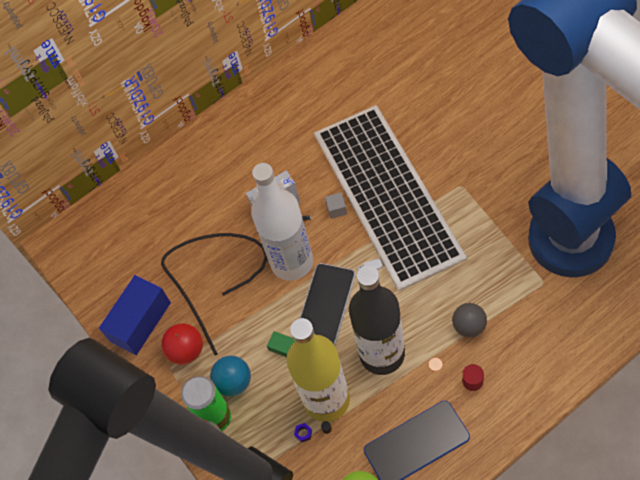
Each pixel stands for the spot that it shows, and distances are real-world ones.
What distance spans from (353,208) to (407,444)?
43.9cm

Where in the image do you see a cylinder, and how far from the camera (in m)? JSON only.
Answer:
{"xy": [473, 377], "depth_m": 1.582}

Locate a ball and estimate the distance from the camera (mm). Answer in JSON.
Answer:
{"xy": [469, 320], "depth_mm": 1602}

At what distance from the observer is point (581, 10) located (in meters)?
1.208

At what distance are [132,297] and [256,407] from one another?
0.281 metres

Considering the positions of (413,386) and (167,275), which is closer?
(413,386)

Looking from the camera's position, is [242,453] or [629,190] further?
[629,190]

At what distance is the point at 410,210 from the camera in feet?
5.752

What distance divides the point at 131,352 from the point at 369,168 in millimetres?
529

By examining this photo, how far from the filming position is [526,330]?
5.386 feet

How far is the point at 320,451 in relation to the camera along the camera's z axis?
1590mm

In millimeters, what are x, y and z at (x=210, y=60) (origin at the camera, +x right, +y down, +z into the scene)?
(-201, -329, 1835)

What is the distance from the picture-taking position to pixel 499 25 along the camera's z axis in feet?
6.345

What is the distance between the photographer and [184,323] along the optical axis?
5.478 ft

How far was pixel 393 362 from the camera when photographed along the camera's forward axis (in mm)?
1598

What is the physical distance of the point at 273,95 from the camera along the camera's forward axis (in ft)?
6.307

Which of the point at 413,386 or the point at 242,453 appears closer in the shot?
the point at 242,453

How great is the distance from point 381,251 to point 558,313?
1.028 feet

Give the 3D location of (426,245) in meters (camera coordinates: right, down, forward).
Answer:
(0.182, 0.009, 1.715)
